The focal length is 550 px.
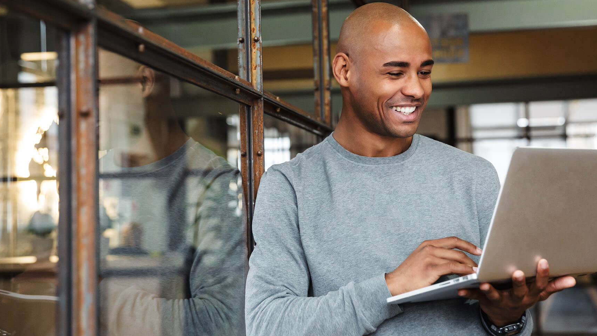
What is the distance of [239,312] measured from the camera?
109 cm

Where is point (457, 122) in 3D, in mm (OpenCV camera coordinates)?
(2178, -629, 7472)

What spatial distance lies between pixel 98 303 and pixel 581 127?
7.93m

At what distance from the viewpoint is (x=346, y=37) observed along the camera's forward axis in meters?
1.17

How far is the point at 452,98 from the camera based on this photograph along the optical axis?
5099 mm

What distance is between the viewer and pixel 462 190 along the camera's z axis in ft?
3.46

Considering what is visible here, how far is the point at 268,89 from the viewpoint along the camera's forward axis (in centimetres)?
146

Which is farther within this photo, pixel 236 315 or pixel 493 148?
pixel 493 148

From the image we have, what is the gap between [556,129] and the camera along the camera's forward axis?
7.31 meters

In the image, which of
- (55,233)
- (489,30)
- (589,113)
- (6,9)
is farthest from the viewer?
(589,113)

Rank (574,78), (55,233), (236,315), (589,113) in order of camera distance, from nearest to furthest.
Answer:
(55,233), (236,315), (574,78), (589,113)

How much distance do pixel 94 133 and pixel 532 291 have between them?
69 cm

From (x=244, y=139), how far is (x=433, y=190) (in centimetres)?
40

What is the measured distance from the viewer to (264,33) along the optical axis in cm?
128

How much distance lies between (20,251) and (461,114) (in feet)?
23.4

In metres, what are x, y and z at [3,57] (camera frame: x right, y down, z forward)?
(-0.68, -0.25, 1.27)

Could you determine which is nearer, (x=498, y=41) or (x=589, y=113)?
(x=498, y=41)

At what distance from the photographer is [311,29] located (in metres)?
1.95

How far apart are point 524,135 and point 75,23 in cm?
730

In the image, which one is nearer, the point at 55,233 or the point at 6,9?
the point at 6,9

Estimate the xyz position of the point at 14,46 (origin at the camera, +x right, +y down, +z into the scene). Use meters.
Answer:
(-0.49, -0.21, 0.96)

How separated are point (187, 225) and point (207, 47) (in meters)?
0.38

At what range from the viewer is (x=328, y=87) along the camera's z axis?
1967 millimetres
